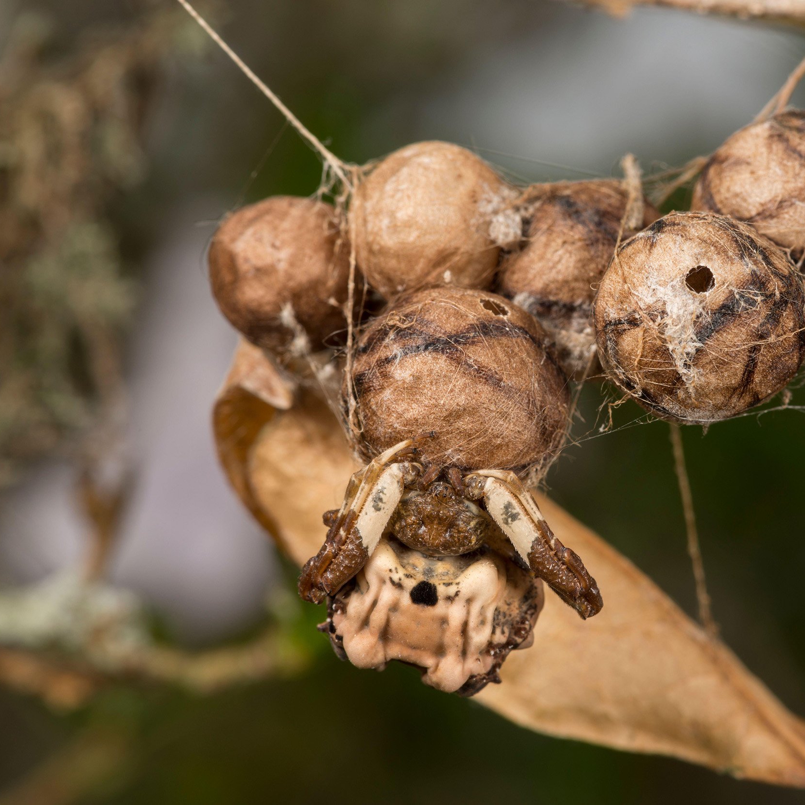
Tell me how far into the scene the cluster of egg sacs near 633,298 sits, measured from the camera. Report lengths in mm. Roughly is fine. Answer: 63 millimeters
If I drew a straight line from the spider near 442,526 to the cluster of egg sacs near 633,298, how long would it be? Report lengths in mm. Roughly is fine. Answer: 17 millimeters
How far is the spot at pixel 450,240 away from the spot at pixel 636,593? Report lengths in mm. Roughly is fine. Answer: 30 millimeters
How much distance separates the camera from the spot at pixel 636,593? Report lengths in mm. Roughly is fine. Answer: 85 millimeters
is the camera less than 200 millimeters away from the spider near 442,526 Answer: Yes
The spot at pixel 551,409 is how far from the spot at pixel 511,338? Report lengths in mm. Roughly is fine. Answer: 5 millimeters
How far is the spot at pixel 511,338 from where the picture was taken? Report lengths in mm. Roughly is fine. Answer: 67 millimeters
